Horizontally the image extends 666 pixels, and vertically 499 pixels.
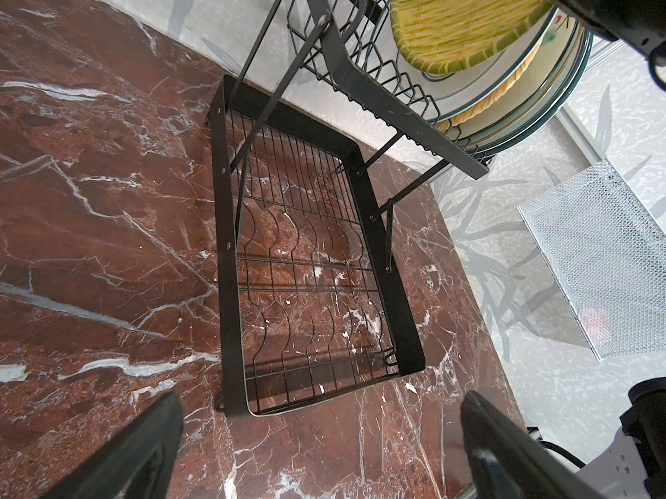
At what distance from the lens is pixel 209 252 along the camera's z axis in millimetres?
340

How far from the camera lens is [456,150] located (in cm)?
30.9

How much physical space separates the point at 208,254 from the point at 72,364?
15.7 centimetres

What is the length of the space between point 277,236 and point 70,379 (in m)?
0.268

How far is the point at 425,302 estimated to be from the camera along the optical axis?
62.2cm

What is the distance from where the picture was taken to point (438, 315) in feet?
2.075

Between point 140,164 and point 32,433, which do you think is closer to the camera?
point 32,433

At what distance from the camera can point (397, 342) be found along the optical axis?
0.457 metres

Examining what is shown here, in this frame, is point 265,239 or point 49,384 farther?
point 265,239

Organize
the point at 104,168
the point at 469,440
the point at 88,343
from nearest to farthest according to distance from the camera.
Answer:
1. the point at 469,440
2. the point at 88,343
3. the point at 104,168

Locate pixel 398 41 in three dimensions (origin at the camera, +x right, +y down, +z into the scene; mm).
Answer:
(68, -204, 294)

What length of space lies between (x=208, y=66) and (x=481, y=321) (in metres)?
0.836

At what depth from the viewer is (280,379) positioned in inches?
13.13

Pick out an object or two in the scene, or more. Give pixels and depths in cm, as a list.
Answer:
- woven yellow-green plate (455, 34): 26.0 cm

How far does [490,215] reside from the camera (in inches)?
33.87

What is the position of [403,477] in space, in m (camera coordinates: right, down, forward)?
(0.096, 0.295, 0.392)

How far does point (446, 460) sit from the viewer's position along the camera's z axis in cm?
46.2

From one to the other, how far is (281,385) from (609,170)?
2.510 ft
